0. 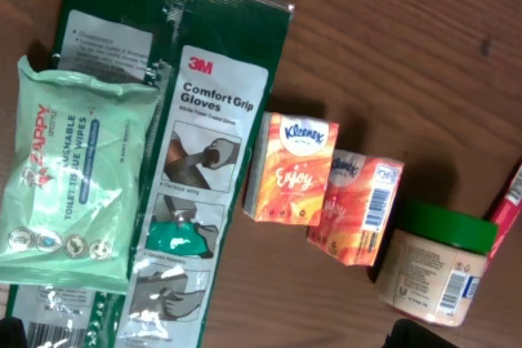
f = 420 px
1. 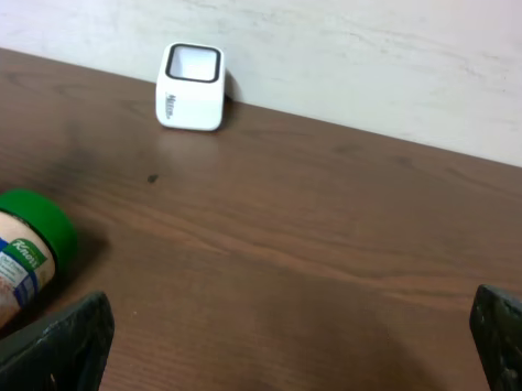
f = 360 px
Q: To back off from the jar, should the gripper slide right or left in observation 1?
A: right
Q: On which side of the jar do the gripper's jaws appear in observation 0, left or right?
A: left
